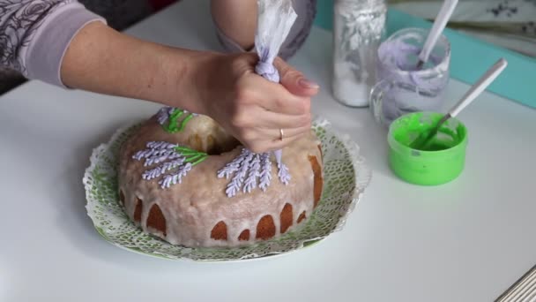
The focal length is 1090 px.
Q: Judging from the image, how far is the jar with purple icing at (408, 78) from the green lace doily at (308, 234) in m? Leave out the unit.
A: 0.25
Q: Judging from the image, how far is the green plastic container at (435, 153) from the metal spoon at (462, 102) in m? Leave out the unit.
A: 0.08
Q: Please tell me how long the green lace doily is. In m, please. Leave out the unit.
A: 0.32
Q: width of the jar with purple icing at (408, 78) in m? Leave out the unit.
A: 0.09
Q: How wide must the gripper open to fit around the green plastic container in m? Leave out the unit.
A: 0.09
